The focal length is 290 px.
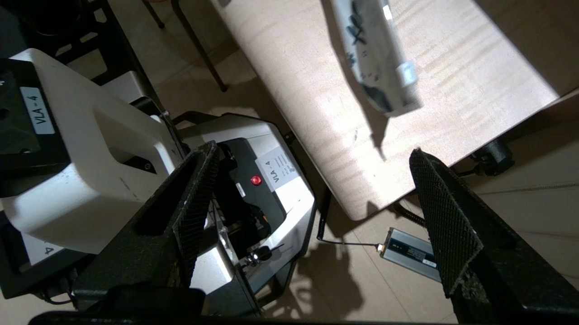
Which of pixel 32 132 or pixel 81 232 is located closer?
pixel 32 132

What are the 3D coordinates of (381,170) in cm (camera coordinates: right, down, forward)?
(8.1, 0.8, 26.3)

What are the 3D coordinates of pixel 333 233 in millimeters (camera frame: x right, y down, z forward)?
(146, 249, 1017)

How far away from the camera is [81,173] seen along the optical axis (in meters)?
0.205

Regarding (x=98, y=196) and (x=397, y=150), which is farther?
(x=397, y=150)

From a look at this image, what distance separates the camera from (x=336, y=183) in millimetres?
282

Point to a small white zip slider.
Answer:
[405,71]

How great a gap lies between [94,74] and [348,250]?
86.0cm

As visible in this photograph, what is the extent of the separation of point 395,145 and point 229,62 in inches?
41.23

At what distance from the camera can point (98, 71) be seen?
19.08 inches

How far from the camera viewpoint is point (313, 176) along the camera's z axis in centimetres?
105.0

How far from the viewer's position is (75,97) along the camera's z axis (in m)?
0.251

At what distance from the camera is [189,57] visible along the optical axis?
121.4cm

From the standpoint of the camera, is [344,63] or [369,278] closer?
[344,63]

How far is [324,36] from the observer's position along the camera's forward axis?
29.8cm

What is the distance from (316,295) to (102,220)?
0.874 m

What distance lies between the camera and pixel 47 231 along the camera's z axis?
22.1cm

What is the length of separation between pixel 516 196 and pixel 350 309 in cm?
59.6
